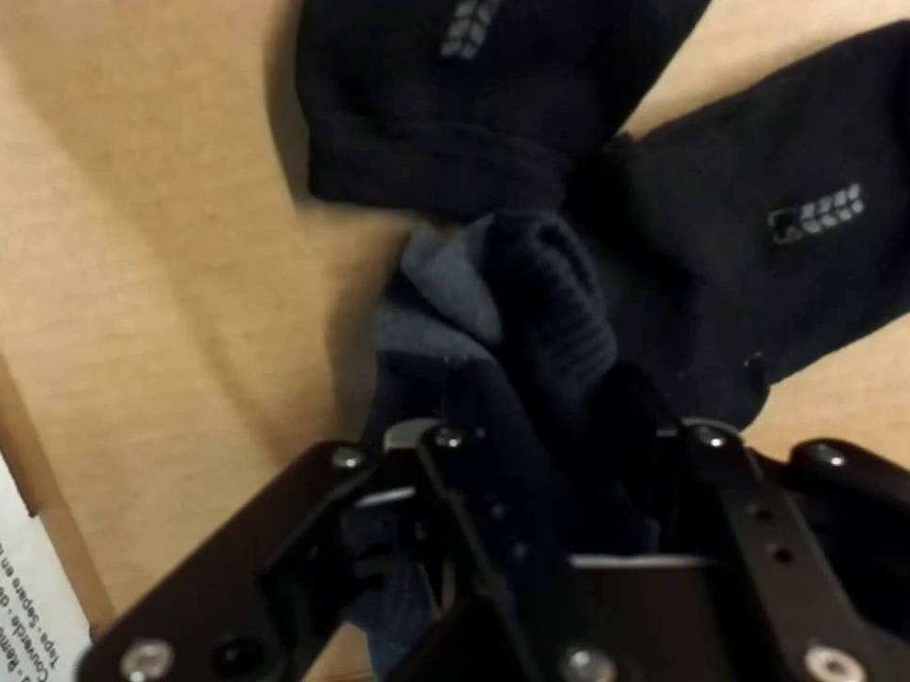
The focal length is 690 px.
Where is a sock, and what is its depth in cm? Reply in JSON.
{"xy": [805, 209], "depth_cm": 16.8}
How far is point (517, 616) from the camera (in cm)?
7.6
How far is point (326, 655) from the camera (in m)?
0.226
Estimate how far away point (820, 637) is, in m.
0.072
